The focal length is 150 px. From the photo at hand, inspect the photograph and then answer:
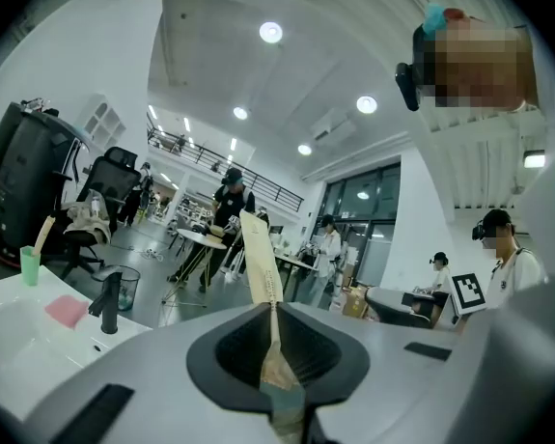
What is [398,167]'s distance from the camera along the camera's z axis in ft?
12.460

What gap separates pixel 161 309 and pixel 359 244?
184.64 inches

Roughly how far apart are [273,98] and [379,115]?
11.350ft

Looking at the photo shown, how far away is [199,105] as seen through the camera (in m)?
4.783

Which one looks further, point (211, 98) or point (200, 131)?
point (200, 131)

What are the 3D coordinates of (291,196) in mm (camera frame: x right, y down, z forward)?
(725, -1284, 7233)

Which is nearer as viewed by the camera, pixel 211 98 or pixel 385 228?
pixel 385 228

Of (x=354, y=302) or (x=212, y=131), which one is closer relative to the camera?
(x=354, y=302)

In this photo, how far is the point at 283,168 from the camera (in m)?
7.163

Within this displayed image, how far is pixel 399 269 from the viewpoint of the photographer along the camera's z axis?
2562 mm

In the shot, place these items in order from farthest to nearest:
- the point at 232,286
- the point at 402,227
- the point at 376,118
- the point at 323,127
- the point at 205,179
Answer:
the point at 205,179 > the point at 323,127 > the point at 376,118 > the point at 402,227 > the point at 232,286

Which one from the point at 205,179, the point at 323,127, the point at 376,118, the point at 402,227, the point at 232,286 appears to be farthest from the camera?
the point at 205,179

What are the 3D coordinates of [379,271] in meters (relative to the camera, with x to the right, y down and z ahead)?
(2.628, 1.250, 3.198)

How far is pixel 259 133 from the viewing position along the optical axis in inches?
228.92

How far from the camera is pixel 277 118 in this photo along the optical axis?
492.7cm

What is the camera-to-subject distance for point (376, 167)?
175.26 inches

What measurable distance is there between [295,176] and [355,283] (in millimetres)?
5725

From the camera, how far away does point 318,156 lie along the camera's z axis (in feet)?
20.111

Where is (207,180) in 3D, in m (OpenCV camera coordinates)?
(-2.914, -1.729, 5.609)

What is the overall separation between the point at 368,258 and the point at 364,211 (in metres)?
1.579

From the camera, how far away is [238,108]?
4687 mm

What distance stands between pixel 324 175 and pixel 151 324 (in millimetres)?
7131

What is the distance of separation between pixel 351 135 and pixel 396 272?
180.99 inches
